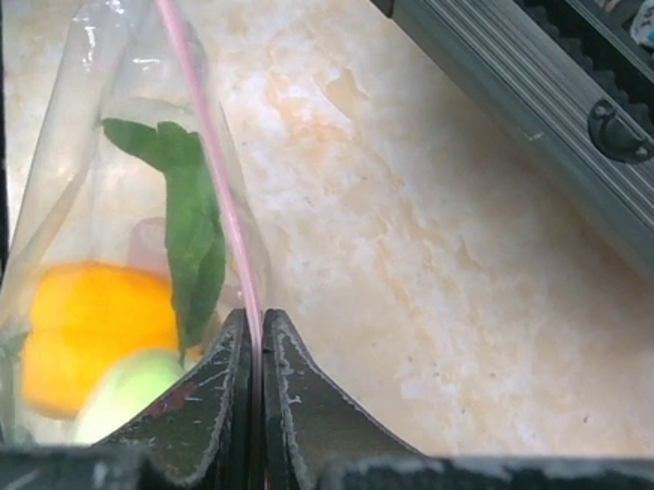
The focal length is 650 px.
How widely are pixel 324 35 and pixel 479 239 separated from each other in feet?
0.631

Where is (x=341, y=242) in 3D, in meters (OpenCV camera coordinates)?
(0.009, -0.002, 0.448)

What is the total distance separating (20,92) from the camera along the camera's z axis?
1.432 ft

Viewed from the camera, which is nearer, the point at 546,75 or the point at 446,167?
the point at 546,75

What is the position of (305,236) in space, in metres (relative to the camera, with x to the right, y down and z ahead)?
(-0.016, -0.006, 0.444)

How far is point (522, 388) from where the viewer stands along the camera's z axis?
0.441 metres

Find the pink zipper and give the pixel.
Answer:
(201,107)

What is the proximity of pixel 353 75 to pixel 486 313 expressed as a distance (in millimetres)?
199

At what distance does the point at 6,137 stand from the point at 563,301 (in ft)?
1.316

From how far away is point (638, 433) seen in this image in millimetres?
447

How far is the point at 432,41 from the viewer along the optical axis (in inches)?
12.71

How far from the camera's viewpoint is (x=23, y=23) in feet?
1.482

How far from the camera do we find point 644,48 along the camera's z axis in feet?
1.583

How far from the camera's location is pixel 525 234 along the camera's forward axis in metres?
0.476

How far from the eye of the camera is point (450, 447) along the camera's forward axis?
42.1 cm

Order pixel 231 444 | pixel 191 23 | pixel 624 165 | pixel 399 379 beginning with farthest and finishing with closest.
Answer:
pixel 191 23 > pixel 399 379 > pixel 624 165 > pixel 231 444

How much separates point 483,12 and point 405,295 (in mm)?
201

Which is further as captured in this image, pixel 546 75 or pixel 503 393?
pixel 503 393
